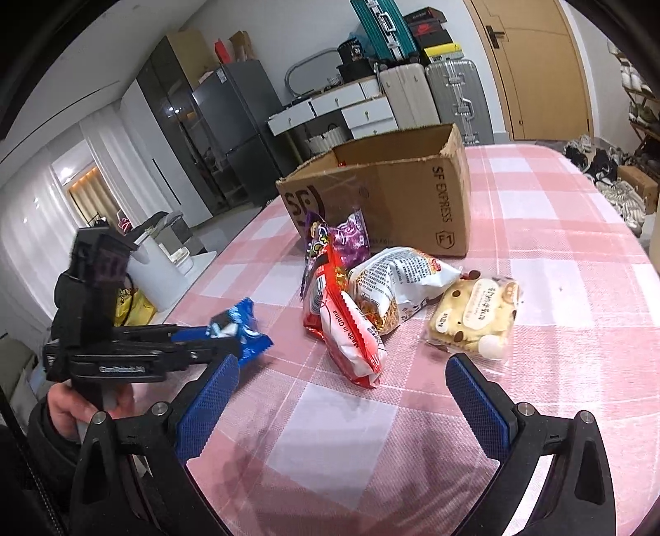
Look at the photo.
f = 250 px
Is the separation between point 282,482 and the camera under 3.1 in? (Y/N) N
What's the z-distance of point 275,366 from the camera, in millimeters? about 245 mm
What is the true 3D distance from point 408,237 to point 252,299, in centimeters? about 23.2 cm
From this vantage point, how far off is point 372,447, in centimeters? about 15.3 cm
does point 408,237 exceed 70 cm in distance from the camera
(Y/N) N
